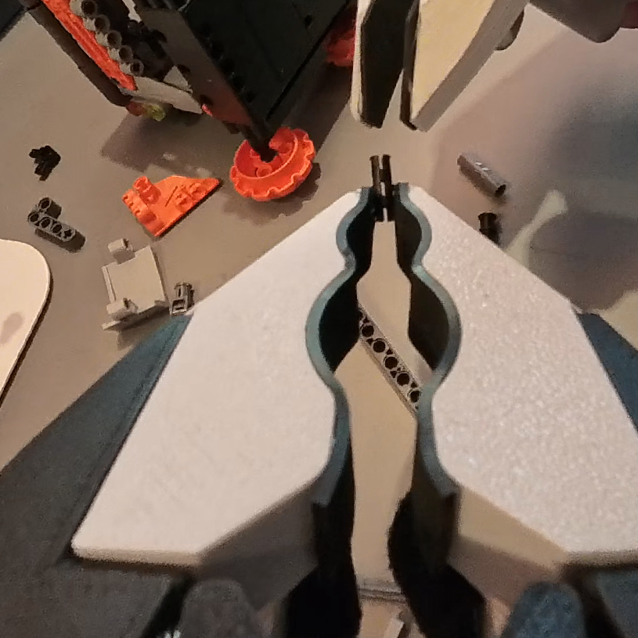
- Is pixel column 278, row 630 nearer to the camera than pixel column 22, row 69, or the other way round?
A. pixel column 278, row 630
B. pixel column 22, row 69
- A
- What's the distance from my viewpoint to pixel column 387, row 578?
A. 11 cm
B. 22 cm
C. 42 cm
- B
- Let me check the distance from pixel column 127, row 421 to pixel column 22, row 69.
A. 17 cm
B. 8 cm
C. 78 cm
D. 36 cm
- D
- So how far away from us is pixel column 246, row 441 in this picture?
A. 8 cm
B. 5 cm
- A
- Which one is closer up, pixel column 6, row 151 or pixel column 127, row 421?
A. pixel column 127, row 421
B. pixel column 6, row 151
- A
